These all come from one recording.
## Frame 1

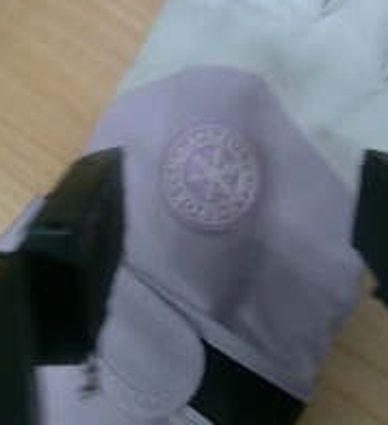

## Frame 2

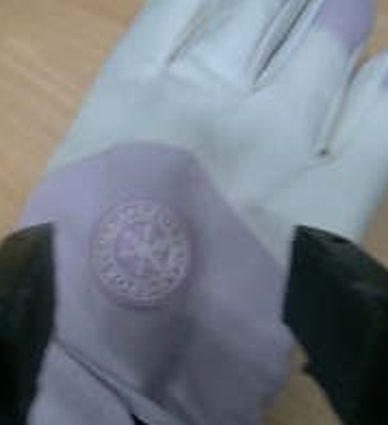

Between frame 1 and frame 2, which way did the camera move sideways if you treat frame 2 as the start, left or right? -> left
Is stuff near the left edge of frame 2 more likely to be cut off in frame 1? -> no
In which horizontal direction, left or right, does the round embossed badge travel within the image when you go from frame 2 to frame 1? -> right
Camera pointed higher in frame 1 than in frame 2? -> no
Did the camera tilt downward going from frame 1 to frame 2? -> no
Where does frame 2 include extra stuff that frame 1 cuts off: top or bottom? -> top
